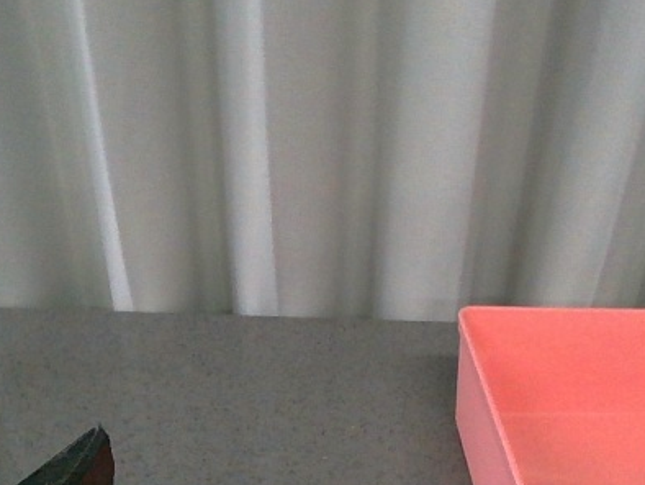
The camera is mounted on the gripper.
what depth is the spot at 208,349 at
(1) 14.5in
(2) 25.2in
(2) 25.2in
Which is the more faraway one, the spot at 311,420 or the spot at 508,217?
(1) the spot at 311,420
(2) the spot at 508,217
(2) the spot at 508,217
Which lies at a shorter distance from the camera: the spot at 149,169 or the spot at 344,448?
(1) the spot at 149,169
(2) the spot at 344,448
(2) the spot at 344,448
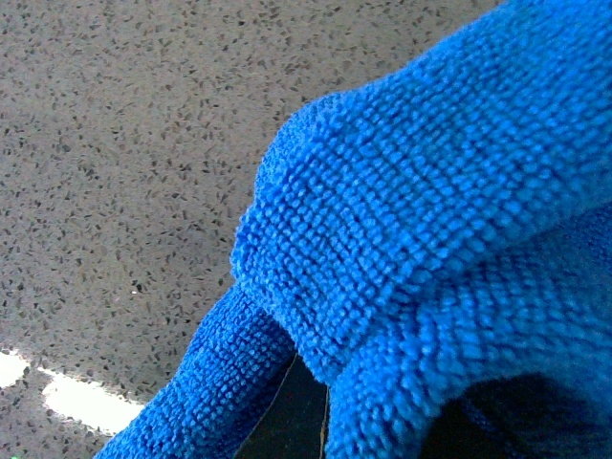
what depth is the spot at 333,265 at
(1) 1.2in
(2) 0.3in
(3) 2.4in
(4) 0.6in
(3) 2.4in
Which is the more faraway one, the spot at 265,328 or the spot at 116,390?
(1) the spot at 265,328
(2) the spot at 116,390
(2) the spot at 116,390
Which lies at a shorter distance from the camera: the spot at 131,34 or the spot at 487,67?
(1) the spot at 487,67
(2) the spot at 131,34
(1) the spot at 487,67
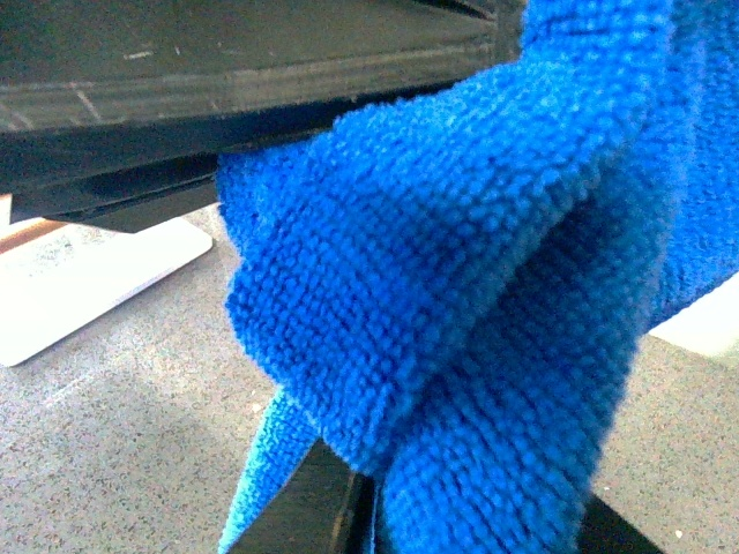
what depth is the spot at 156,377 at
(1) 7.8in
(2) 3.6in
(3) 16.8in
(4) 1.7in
(3) 16.8in
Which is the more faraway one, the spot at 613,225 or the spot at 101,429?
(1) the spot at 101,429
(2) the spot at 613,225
(1) the spot at 101,429
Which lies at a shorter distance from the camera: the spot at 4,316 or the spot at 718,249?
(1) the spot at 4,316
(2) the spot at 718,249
(2) the spot at 718,249
